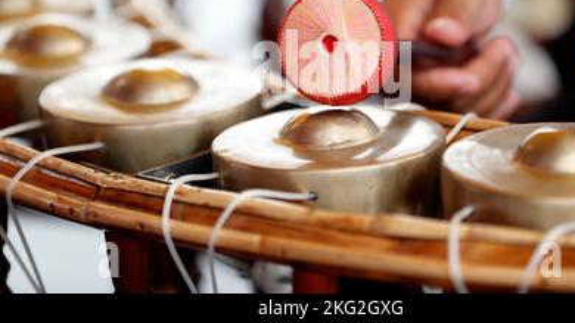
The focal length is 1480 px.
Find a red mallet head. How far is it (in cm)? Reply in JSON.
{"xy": [336, 44], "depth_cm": 88.5}
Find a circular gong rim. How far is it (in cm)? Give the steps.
Location: (316, 152)
Endpoints: (213, 149), (445, 137)
Apparent span = sqrt((445 - 213)**2 + (149 - 137)**2) = 232 px
Physical span ~ 13.7 cm
Depth = focal length * physical span / apparent span = 1480 * 13.7 / 232 = 87.4 cm
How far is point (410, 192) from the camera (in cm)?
86.9
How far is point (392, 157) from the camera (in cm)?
86.5
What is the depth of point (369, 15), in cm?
87.6
